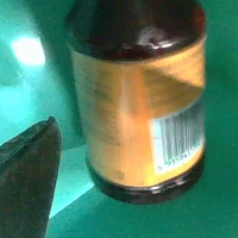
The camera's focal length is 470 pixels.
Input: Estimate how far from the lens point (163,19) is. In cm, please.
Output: 13.3 centimeters.
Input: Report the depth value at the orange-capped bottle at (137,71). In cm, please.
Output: 13.8 centimeters.
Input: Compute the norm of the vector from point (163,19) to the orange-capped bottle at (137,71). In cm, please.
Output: 1.7 centimeters.
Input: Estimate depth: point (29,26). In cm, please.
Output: 16.1 centimeters.
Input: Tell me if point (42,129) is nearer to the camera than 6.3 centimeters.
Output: No.
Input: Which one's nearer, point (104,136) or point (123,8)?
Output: Point (123,8).
